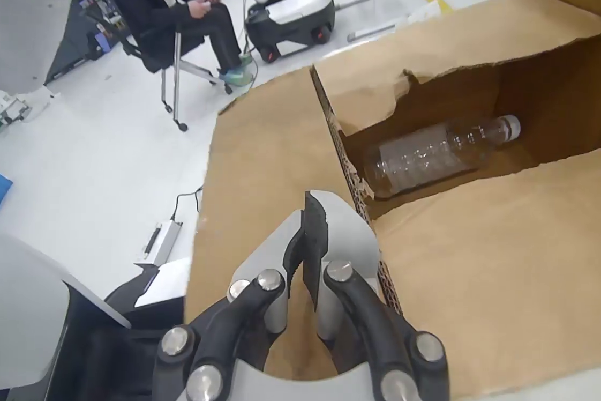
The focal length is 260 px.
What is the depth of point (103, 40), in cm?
370.9
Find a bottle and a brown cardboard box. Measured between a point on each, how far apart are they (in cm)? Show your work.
Bottle: pixel (444, 149), depth ≈ 29.4 cm
Brown cardboard box: pixel (533, 271), depth ≈ 11.5 cm
Offset across the image ≈ 11.6 cm
Depth offset = 29.4 - 11.5 = 17.9 cm
Total distance = √(offset across the image² + depth offset²) = √(11.6² + 17.9²) = 21.3 cm
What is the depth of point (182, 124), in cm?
194.3
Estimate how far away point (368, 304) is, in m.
0.076
